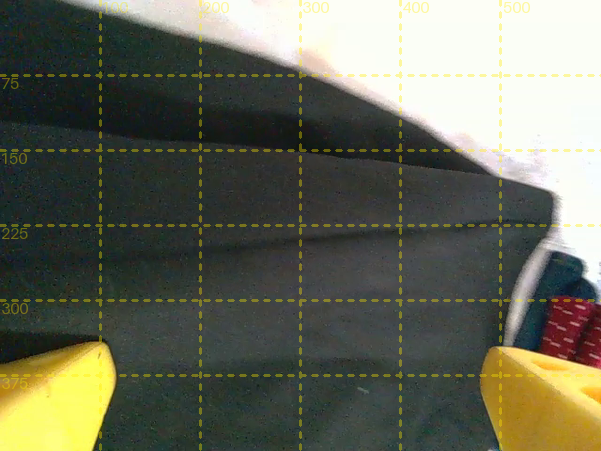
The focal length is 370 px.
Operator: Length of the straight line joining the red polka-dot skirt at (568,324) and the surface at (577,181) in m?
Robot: 0.169
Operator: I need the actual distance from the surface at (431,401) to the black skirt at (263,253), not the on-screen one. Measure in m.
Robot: 0.205
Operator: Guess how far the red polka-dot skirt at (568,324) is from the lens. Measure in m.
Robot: 0.368
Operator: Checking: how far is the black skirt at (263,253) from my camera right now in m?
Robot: 0.138
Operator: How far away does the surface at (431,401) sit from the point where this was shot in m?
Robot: 0.266
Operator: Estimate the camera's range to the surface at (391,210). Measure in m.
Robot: 0.185
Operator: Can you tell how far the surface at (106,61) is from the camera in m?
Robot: 0.097
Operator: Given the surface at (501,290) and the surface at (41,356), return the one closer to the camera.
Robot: surface at (41,356)
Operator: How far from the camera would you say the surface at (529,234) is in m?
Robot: 0.317
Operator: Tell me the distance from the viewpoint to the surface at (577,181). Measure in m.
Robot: 0.424
